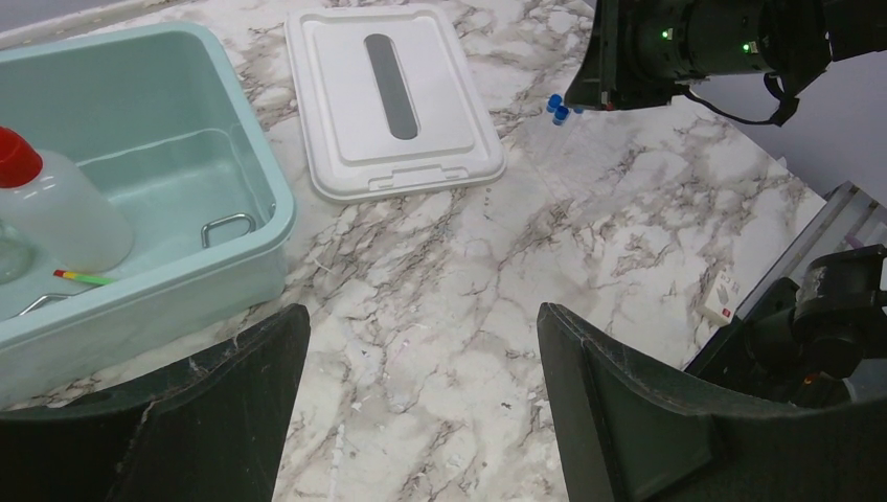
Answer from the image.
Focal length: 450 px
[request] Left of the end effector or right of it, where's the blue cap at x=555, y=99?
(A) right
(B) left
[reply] A
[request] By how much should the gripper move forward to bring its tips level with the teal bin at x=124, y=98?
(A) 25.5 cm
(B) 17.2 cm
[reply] A
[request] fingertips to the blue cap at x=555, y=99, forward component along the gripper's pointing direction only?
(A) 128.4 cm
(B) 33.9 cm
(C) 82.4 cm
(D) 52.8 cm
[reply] B
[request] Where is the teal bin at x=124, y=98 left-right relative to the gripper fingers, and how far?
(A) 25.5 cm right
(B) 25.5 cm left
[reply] B
